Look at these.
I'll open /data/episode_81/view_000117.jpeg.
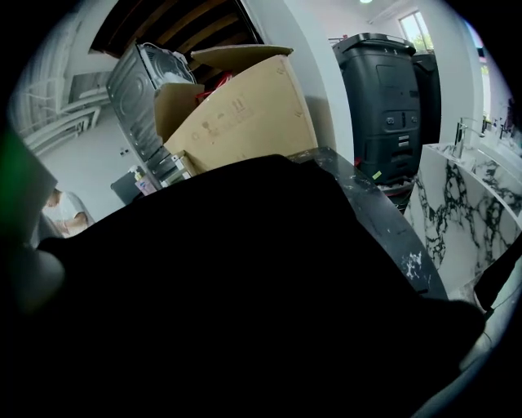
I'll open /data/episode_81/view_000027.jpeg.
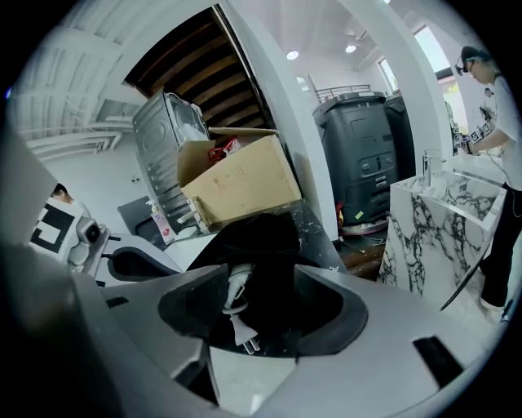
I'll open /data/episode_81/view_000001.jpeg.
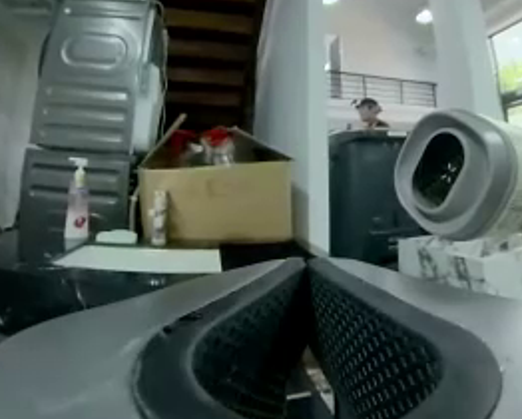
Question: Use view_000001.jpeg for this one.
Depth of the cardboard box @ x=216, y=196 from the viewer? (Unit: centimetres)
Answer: The camera sees the cardboard box @ x=216, y=196 at a depth of 109.0 centimeters.

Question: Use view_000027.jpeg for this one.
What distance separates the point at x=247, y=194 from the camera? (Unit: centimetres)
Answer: The distance from the camera to the point at x=247, y=194 is 53.6 centimeters.

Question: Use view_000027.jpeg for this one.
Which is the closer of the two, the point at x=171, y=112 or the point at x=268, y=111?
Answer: Between the point at x=171, y=112 and the point at x=268, y=111, the one more in the foreground is the point at x=171, y=112.

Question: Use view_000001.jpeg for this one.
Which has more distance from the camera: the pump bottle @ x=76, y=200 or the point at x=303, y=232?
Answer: Between the point at x=303, y=232 and the pump bottle @ x=76, y=200, the object deeper in the scene is the point at x=303, y=232.

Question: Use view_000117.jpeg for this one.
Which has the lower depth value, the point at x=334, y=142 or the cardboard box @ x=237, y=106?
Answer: Comparing the point at x=334, y=142 with the cardboard box @ x=237, y=106, the nearer to the camera is the cardboard box @ x=237, y=106.

